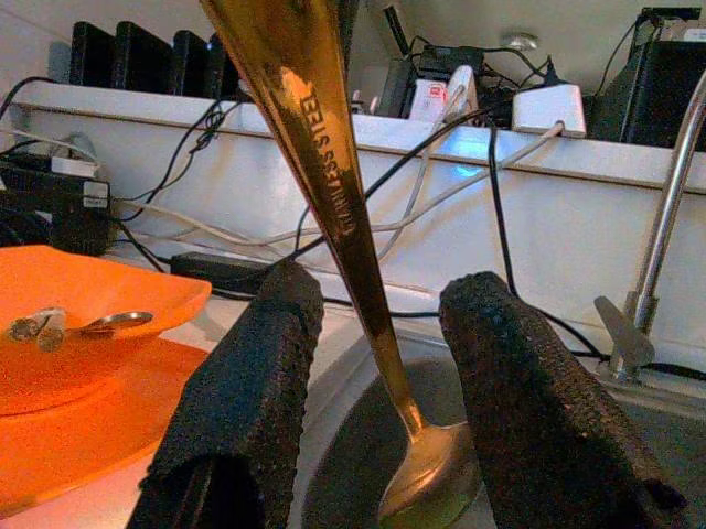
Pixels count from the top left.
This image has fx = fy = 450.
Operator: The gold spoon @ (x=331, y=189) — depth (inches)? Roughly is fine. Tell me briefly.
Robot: The distance between the lens and the gold spoon @ (x=331, y=189) is 3 in.
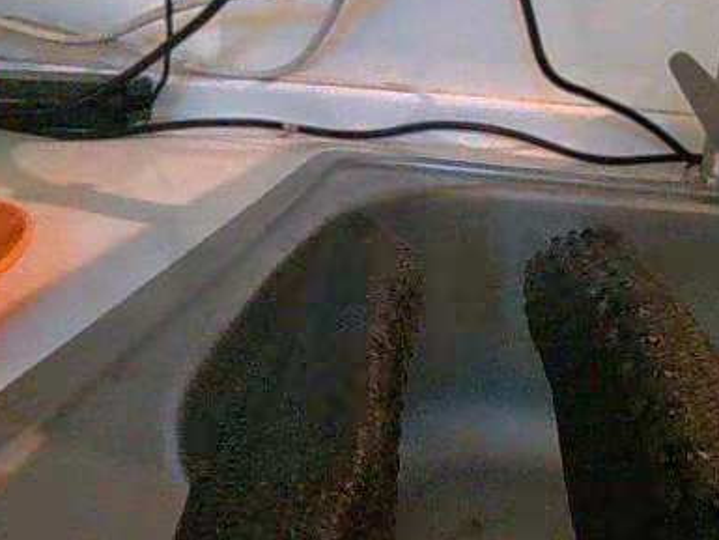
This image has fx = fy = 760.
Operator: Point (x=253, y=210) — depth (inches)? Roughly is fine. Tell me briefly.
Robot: The distance between the lens and point (x=253, y=210) is 15 in.
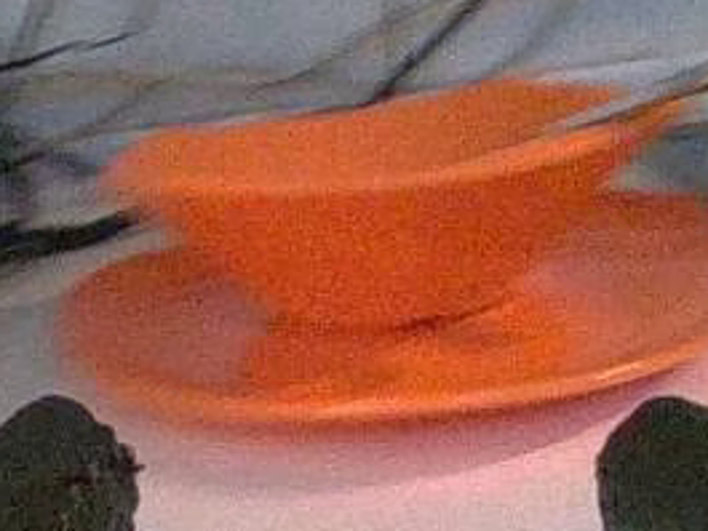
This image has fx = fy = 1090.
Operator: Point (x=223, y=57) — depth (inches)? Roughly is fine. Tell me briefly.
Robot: The distance between the lens and point (x=223, y=57) is 28 in.
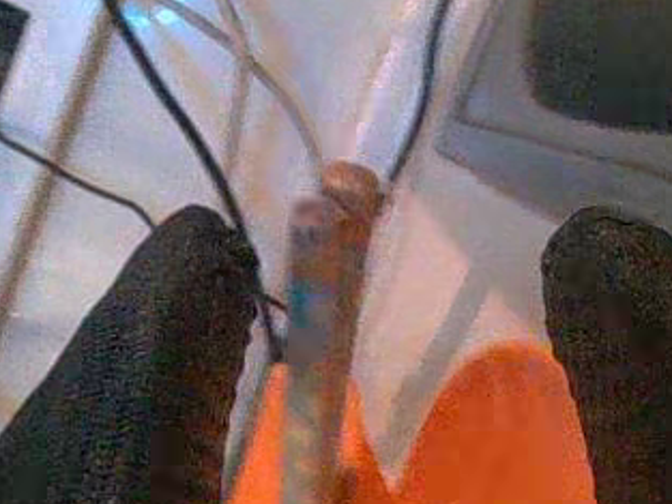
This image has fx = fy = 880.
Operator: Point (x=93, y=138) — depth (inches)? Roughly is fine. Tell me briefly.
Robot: The distance between the lens and point (x=93, y=138) is 20 in.
